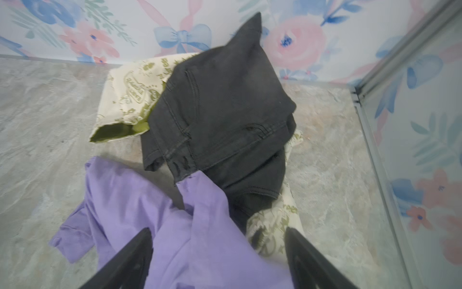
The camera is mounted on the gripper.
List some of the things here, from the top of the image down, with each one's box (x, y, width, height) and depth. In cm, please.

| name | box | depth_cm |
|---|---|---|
| black denim garment | [141, 13, 155, 219] | 25.7 |
| cream patterned fabric | [90, 53, 106, 89] | 34.2 |
| cream patterned fabric | [246, 130, 58, 133] | 23.9 |

